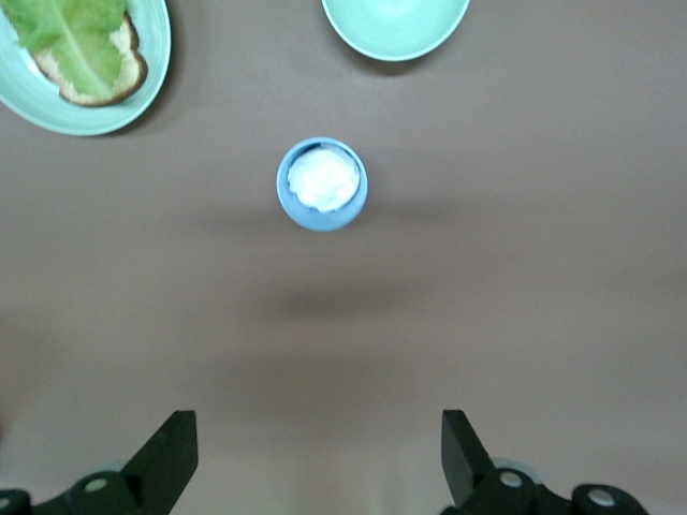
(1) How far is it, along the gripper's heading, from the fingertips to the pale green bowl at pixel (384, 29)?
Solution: That'd be 10.6 inches.
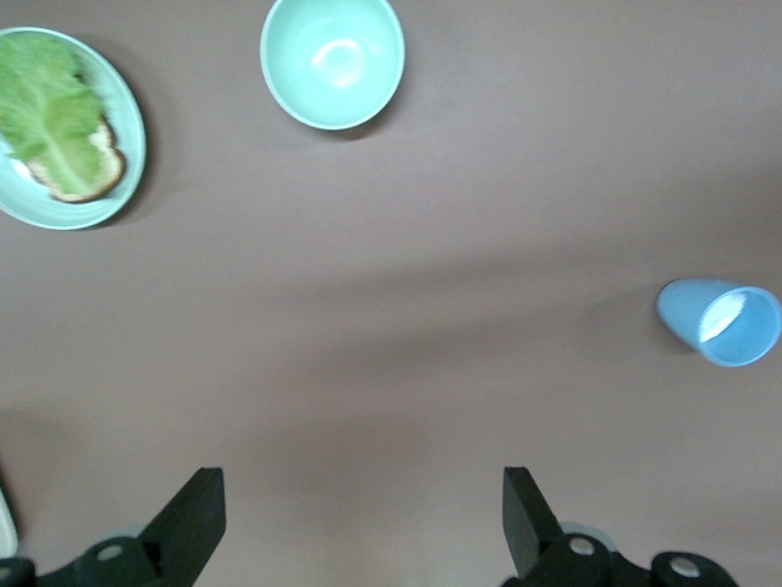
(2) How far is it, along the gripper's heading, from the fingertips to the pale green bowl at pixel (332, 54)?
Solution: That'd be 13.6 inches.
